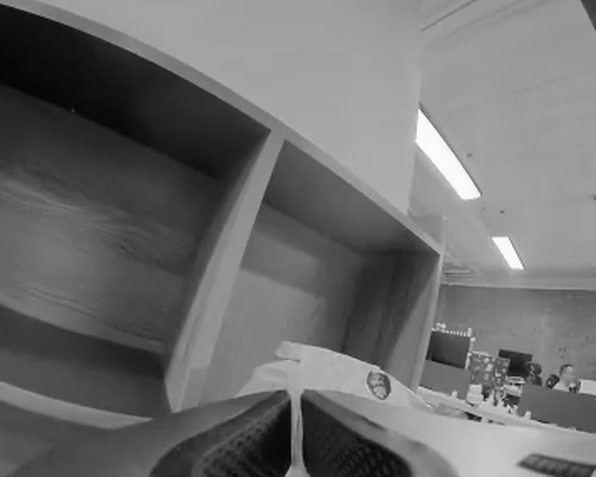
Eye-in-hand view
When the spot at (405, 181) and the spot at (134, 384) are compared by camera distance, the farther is the spot at (405, 181).
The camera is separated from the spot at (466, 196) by 77.6 in.
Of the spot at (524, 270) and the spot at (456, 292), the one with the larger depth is the spot at (456, 292).
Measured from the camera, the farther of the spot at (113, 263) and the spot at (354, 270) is the spot at (354, 270).
